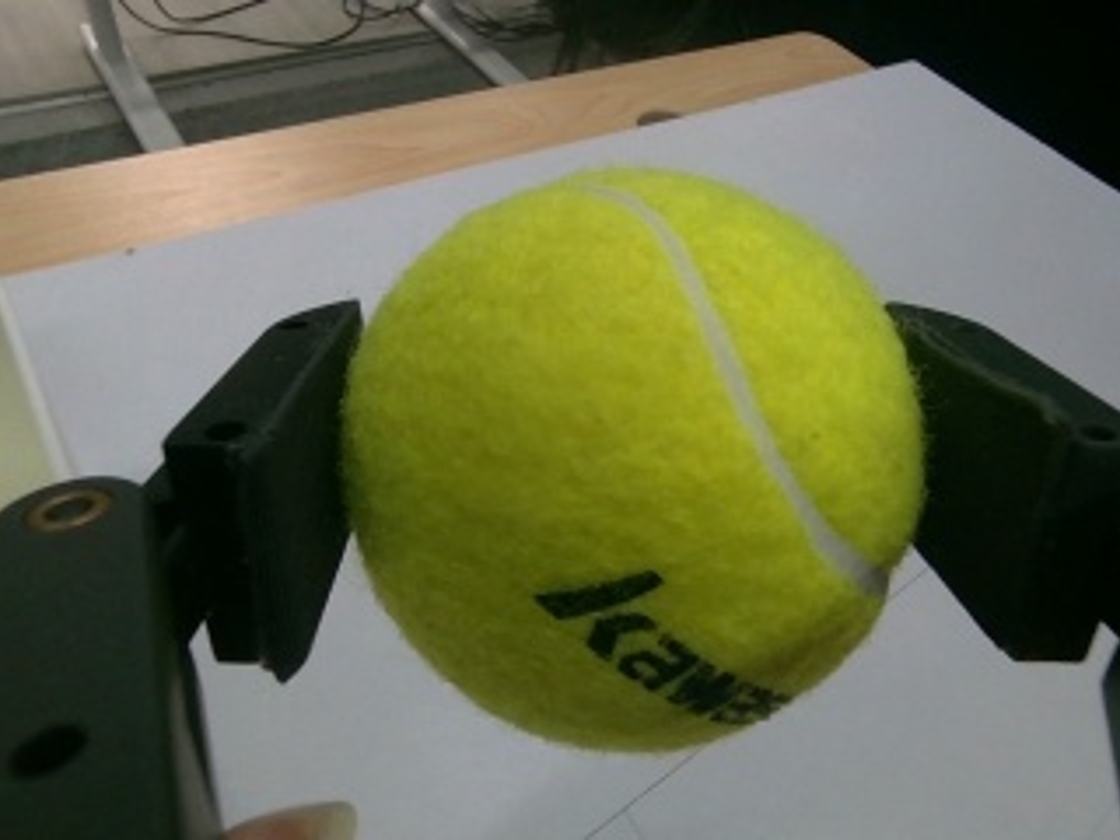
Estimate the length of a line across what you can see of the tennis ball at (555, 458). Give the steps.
Physical size ≈ 6.6 cm
Opposite edges: (344, 458), (918, 458)
Apparent size = 918 - 344 = 574 px
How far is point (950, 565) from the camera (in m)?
0.10
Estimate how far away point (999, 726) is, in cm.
26.3
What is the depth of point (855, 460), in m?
0.08
